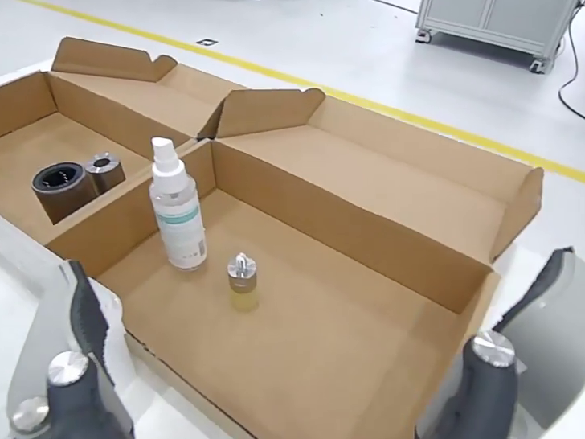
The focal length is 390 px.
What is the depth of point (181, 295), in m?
0.364
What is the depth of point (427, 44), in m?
2.635
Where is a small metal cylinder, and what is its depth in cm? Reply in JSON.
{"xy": [107, 170], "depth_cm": 41.4}
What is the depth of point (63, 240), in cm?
33.6
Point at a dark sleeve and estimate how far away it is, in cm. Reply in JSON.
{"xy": [57, 188], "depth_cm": 36.5}
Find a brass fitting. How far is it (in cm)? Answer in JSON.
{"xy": [244, 285], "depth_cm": 34.3}
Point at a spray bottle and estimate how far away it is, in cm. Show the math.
Location: (177, 211)
Edge pixels: (154, 208), (198, 198)
Size in pixels = √((198 − 154)² + (208 − 198)²) = 45 px
Physical size ≈ 3.9 cm
Depth = focal length × physical size ÷ size in pixels = 390 × 3.9 ÷ 45 = 33.8 cm
